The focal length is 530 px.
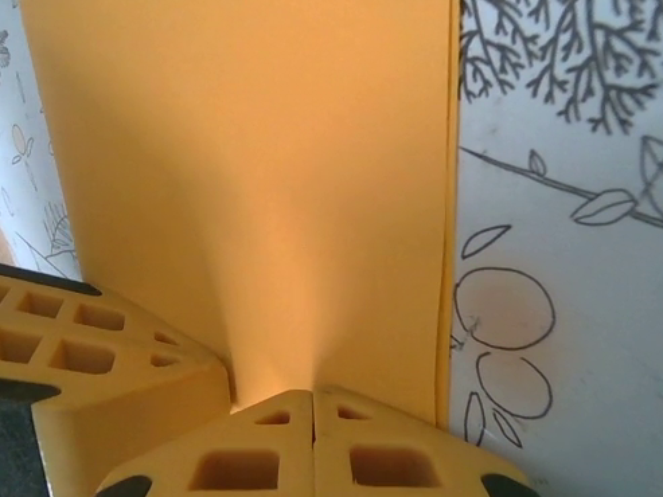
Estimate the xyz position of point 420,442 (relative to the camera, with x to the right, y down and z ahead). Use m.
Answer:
(0.012, 0.026, 0.073)

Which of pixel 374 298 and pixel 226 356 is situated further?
pixel 226 356

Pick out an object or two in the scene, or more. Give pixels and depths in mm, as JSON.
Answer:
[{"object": "paper", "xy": [258, 116], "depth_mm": 82}]

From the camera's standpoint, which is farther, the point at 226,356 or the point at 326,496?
the point at 226,356

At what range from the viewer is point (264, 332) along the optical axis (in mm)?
98

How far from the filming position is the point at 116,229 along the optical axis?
12.3cm

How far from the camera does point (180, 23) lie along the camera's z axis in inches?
3.46

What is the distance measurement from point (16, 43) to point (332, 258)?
0.12m

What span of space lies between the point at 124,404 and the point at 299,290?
0.03 metres

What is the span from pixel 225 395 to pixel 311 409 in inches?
1.30

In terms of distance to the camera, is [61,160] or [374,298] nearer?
[374,298]

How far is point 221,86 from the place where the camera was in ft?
0.28

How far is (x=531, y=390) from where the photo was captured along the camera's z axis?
6.6cm

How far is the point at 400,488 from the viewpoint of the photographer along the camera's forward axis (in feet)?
0.21

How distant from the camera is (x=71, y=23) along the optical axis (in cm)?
11.0

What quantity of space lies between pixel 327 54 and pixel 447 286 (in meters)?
0.04

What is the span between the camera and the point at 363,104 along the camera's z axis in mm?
69

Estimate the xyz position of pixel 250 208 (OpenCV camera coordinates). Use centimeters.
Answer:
(-1.4, -0.7, 9.0)
